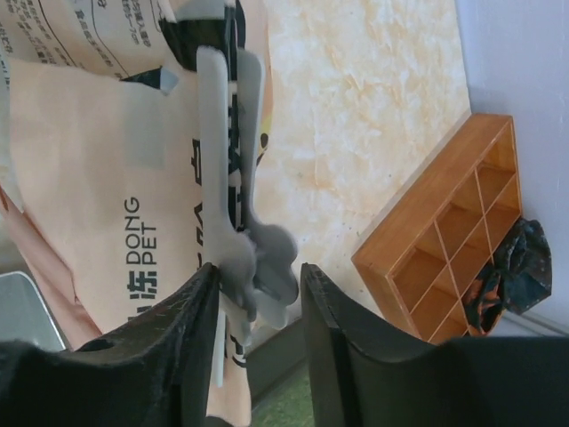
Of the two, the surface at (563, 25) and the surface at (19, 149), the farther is the surface at (563, 25).
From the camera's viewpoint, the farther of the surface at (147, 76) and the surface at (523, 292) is the surface at (523, 292).
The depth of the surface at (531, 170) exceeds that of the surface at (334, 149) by 0.163 metres.
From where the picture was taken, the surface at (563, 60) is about 0.407 metres away.
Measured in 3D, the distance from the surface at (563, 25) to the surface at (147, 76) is 0.428 metres.
